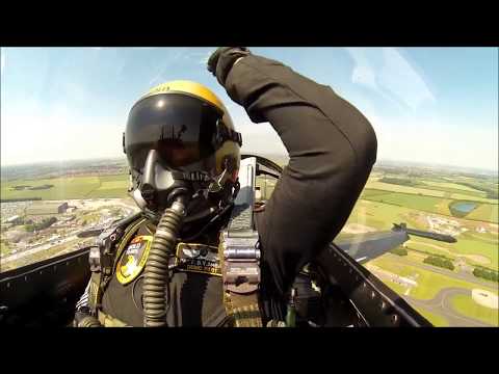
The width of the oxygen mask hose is 3.9cm.
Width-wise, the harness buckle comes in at 6.8cm.
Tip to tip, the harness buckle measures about 10.7cm.
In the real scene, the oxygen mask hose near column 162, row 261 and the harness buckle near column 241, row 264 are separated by 14.7cm, point to point.
